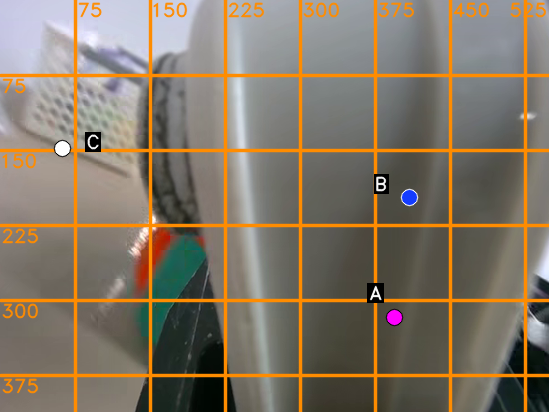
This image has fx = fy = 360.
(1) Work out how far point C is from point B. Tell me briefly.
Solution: About 533 millimetres.
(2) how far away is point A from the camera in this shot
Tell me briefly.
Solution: Close to 57 millimetres.
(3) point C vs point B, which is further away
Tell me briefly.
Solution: Point C, I'd say.
